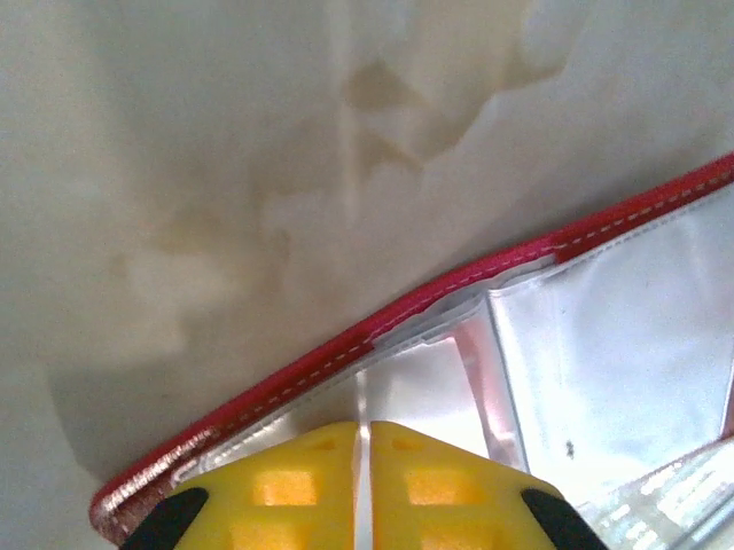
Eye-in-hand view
Operator: Depth estimate for the surface at (63, 516), please. In cm, please. Format: JSON
Robot: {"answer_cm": 7.8}
Operator: Find which of the card holder @ (619, 332) and the surface at (504, 284) lies farther from the camera. Format: JSON
Robot: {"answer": "card holder @ (619, 332)"}
Operator: Depth to the surface at (244, 141), please. In cm, please. Format: JSON
Robot: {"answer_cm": 6.7}
Operator: What's the z-distance of the surface at (565, 109) from the camera in cm? Format: JSON
Robot: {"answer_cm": 9.1}
Operator: Would you say the surface at (62, 335) lies more than 12 cm from where the camera is? Format: JSON
Robot: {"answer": false}
